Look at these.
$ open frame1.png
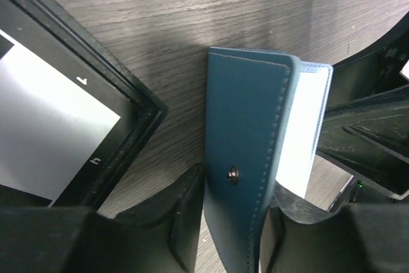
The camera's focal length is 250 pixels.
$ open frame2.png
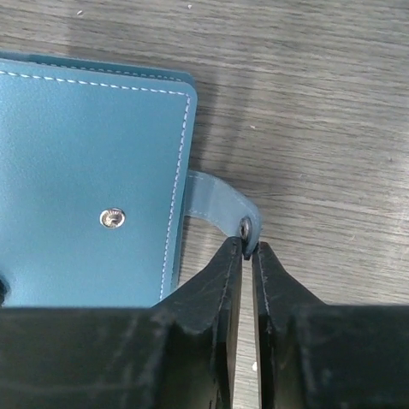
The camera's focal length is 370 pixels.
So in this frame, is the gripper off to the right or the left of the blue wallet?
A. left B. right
B. right
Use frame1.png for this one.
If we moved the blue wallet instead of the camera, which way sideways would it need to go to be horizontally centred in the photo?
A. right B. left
B. left
